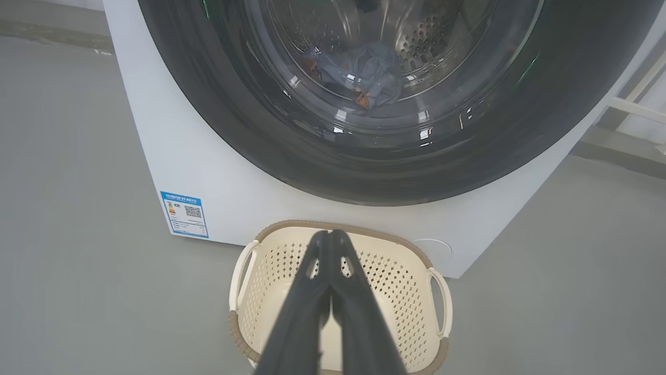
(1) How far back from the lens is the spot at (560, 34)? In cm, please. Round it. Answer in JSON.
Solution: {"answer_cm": 26}
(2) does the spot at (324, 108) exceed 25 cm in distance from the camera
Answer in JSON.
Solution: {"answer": true}
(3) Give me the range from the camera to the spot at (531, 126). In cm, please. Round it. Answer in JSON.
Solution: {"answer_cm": 31}
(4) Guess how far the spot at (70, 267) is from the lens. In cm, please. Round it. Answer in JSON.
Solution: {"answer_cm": 48}
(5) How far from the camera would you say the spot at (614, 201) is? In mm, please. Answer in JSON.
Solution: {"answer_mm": 904}
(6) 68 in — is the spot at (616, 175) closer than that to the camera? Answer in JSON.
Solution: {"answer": true}
